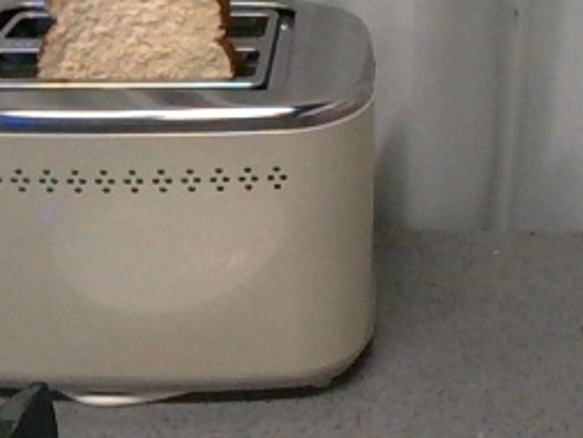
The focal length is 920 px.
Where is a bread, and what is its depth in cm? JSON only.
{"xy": [137, 19], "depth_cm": 44.9}
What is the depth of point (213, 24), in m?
0.446
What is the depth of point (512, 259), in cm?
62.9
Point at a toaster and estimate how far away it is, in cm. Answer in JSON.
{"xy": [120, 243], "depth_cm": 44.2}
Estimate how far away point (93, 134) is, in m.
0.412
